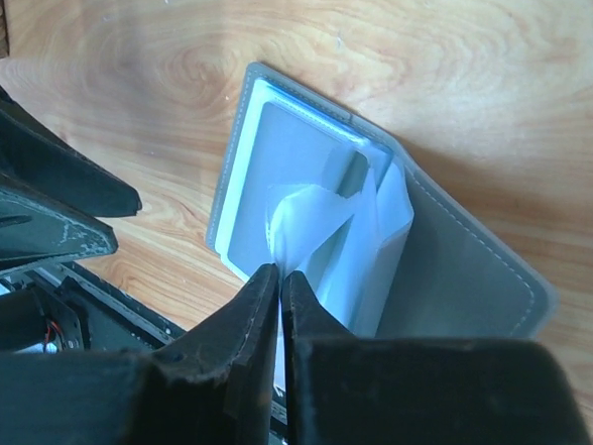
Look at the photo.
For this image, determine the depth of pixel (7, 48). (in cm)
around 39.1 cm
Is pixel (142, 318) out past 58 cm from the camera? Yes or no?
no
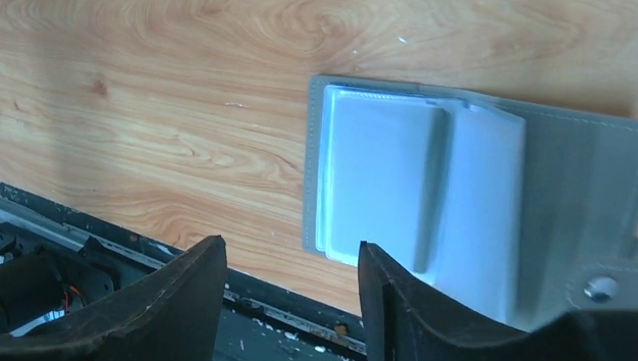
For this image, determine the depth of pixel (83, 220). (in cm)
around 40.0 cm
Is pixel (99, 9) out past 20 cm from the camera? Yes or no?
yes
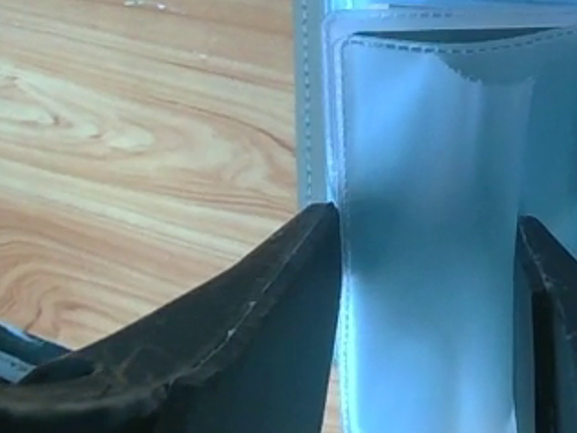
For this image, determine the depth of pixel (167, 46). (in cm)
around 20.3 cm
Is pixel (240, 225) out past 40 cm from the camera? Yes or no?
no
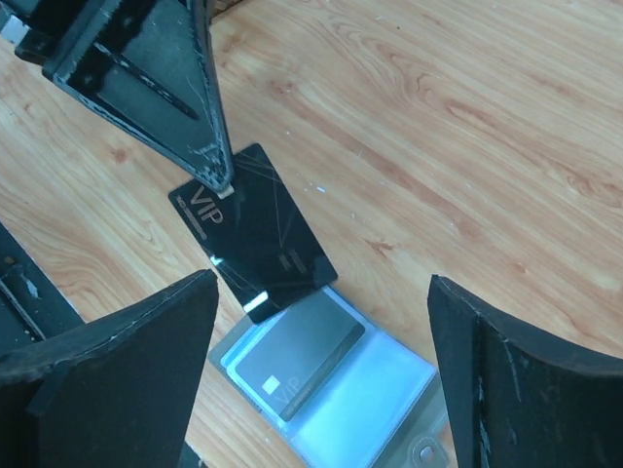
For this image, determine the depth of pixel (171, 231). (in cm)
around 36.9 cm
Is pixel (566, 245) out past 80 cm from the camera? Yes or no?
no
